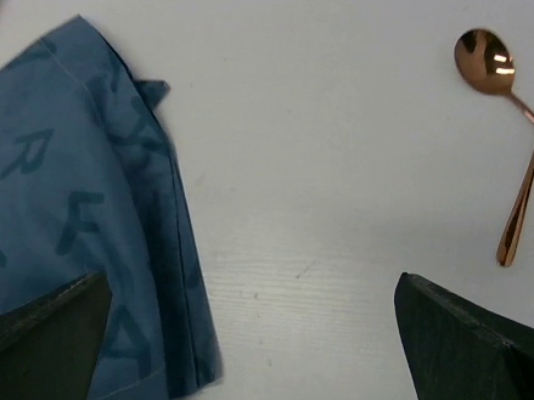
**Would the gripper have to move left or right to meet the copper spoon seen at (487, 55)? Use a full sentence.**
Compared with the jaws, the copper spoon seen at (487, 55) is off to the right.

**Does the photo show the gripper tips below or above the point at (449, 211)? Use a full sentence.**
The gripper tips appear below the point at (449, 211) in the photo.

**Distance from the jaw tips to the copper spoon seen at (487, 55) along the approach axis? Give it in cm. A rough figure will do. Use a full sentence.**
Looking down the gripper's axis, the fingertips are behind the copper spoon seen at (487, 55) by 25cm.

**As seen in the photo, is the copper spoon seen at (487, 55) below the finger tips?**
No.

